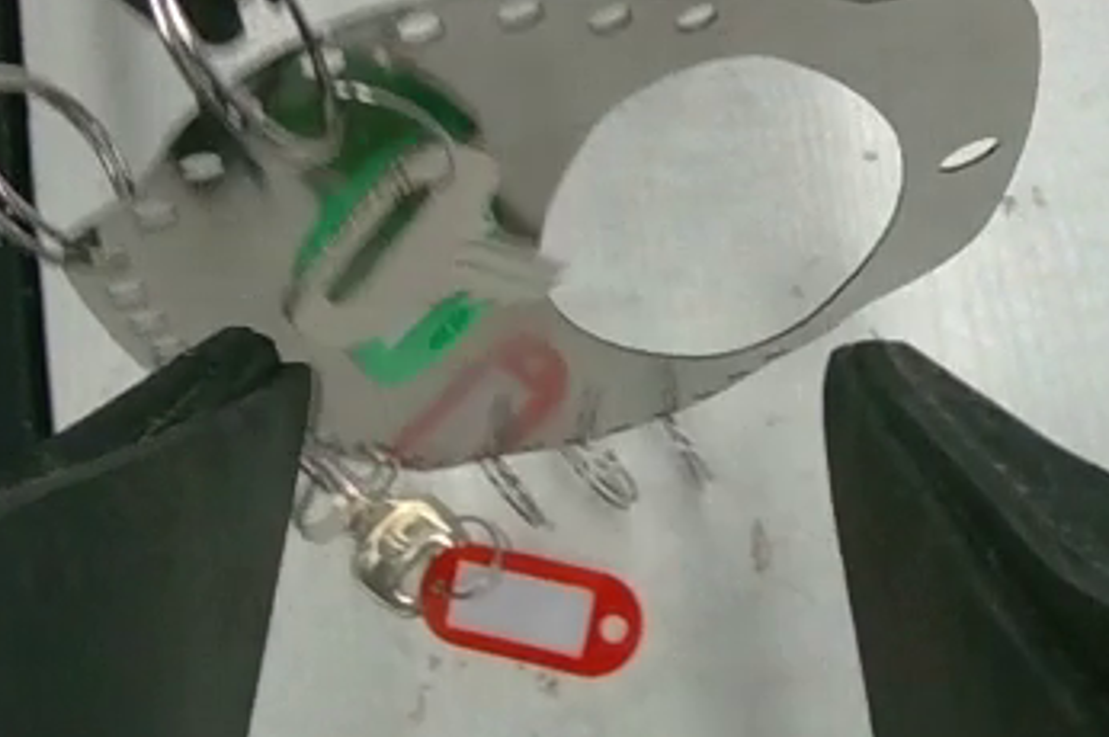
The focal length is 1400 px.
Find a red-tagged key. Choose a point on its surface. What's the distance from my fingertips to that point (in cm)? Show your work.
Where the fingertips would meet: pixel (558, 364), depth: about 14.9 cm
Red-tagged key: pixel (543, 613), depth: about 30.2 cm
Forward = object depth - fingertip depth = 30.2 - 14.9 = 15.3 cm
Right of the fingertips: about -0.6 cm
Down from the fingertips: about 7.3 cm
Distance = sqrt(forward^2 + right^2 + down^2) = sqrt(15.3^2 + (-0.6)^2 + 7.3^2) = 17.0 cm
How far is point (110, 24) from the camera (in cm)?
33.8
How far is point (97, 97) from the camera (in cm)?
33.6
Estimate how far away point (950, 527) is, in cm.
10.4
